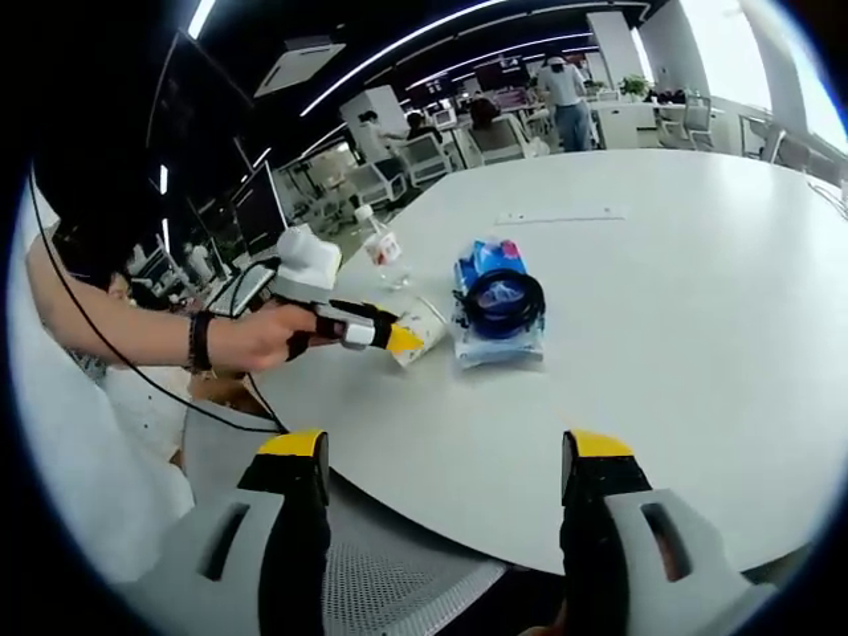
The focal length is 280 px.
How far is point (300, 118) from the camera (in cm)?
430.1
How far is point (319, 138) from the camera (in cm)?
466.1
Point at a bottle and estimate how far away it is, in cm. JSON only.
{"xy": [380, 245], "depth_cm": 48.9}
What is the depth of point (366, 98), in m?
4.36
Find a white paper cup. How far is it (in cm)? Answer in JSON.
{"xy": [422, 318], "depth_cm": 35.4}
